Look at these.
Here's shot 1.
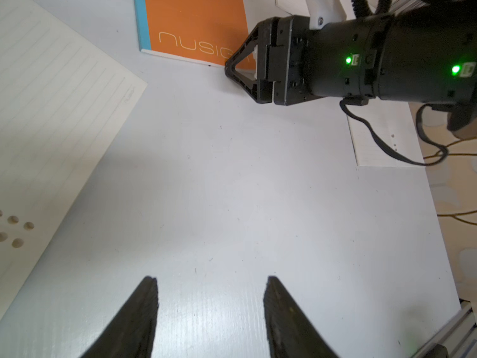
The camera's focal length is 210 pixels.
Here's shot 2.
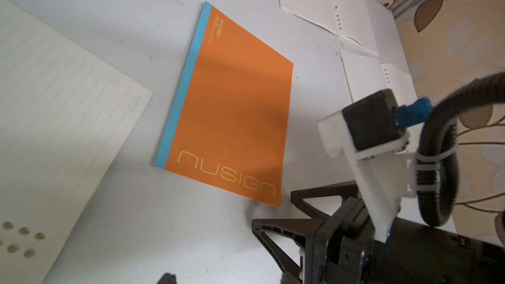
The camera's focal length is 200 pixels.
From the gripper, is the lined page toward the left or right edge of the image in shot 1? left
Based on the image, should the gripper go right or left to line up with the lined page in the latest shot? left
